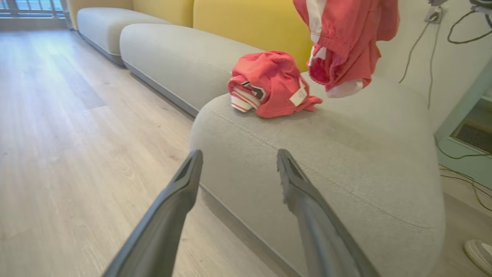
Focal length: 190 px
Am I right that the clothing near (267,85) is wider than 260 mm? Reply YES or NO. NO
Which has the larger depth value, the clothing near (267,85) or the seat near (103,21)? Probably the seat.
